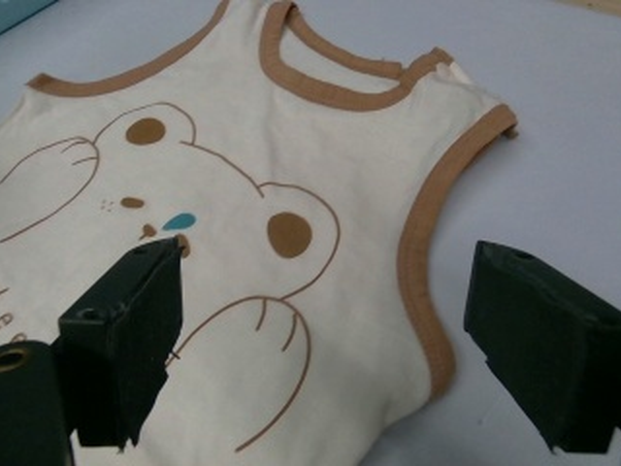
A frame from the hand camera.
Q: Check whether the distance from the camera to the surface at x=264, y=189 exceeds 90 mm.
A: yep
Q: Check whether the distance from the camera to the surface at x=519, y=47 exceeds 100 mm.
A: yep
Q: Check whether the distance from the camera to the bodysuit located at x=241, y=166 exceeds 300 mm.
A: nope
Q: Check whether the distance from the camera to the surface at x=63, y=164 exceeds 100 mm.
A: yep
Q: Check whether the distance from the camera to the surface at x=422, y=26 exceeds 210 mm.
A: yep
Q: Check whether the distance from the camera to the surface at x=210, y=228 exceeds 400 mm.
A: nope
